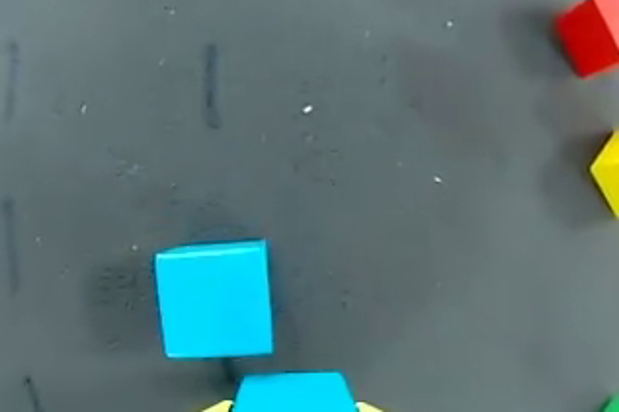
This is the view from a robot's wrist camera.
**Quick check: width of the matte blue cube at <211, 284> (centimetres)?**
3.0

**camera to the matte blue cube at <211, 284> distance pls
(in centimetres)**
10.8

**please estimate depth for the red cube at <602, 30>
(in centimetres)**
11.3

